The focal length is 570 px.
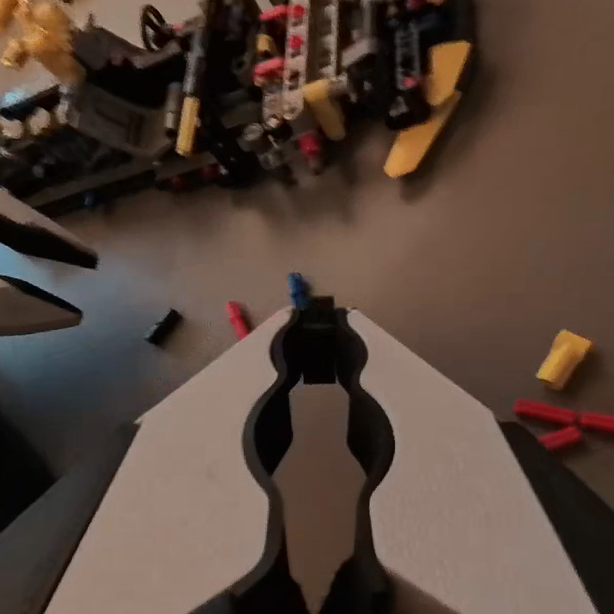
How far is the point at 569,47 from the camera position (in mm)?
203

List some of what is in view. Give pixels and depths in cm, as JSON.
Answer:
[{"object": "model", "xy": [270, 77], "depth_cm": 22.6}, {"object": "small black peg", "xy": [318, 333], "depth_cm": 13.2}]

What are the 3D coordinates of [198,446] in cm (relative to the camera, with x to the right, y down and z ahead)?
(-1.7, 2.3, 8.9)

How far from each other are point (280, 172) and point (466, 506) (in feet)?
0.571

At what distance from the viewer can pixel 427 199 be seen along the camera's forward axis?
0.201 metres

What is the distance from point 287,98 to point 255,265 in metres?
0.060

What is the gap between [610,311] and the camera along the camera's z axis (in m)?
0.157

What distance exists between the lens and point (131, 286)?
0.247 metres

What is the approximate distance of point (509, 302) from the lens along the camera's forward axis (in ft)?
0.562

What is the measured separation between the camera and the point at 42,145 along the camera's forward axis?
27.3 cm

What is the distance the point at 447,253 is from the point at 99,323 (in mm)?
148

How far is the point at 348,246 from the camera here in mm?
207

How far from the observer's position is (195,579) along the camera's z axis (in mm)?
67

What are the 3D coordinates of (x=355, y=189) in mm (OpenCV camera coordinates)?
(18, -41, 217)
